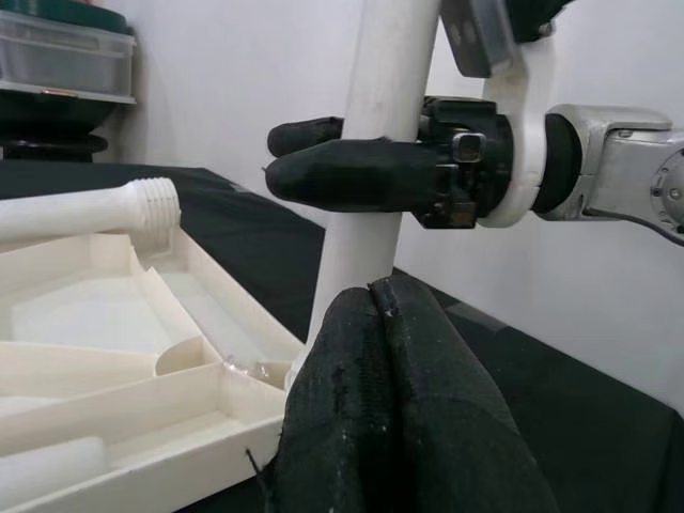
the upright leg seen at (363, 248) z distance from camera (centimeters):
20.4
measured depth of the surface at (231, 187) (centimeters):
77.6
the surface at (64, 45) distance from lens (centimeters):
91.8
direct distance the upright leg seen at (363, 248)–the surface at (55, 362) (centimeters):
18.3
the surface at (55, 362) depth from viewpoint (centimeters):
23.5
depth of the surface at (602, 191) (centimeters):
21.3
